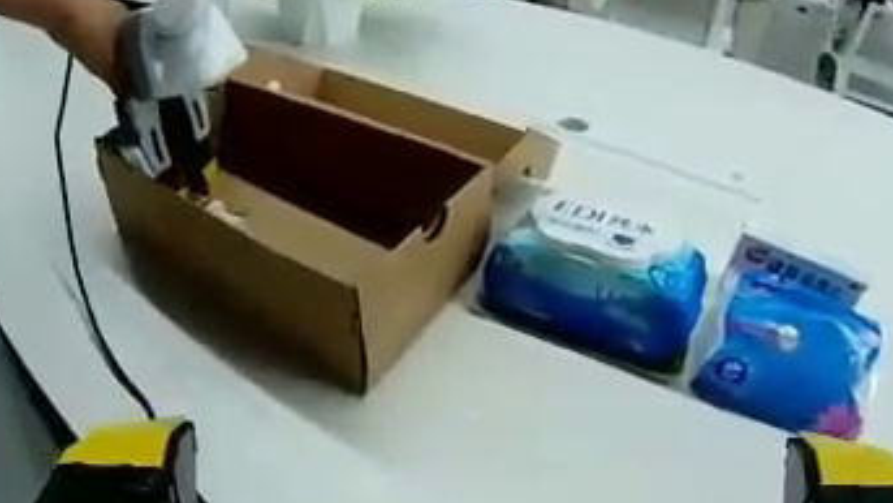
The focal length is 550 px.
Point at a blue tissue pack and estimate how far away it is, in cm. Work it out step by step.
Location: (581, 272)
Edges: (497, 246), (699, 313)
Apparent size = √((699 − 497)² + (313 − 246)²) = 213 px
True size ≈ 14.2 cm
Depth = focal length × true size / apparent size = 550 × 14.2 / 213 = 36.7 cm
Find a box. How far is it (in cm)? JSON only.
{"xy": [355, 186], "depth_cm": 44.5}
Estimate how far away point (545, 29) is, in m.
1.05
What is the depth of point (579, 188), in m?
0.55
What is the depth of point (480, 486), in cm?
26.6
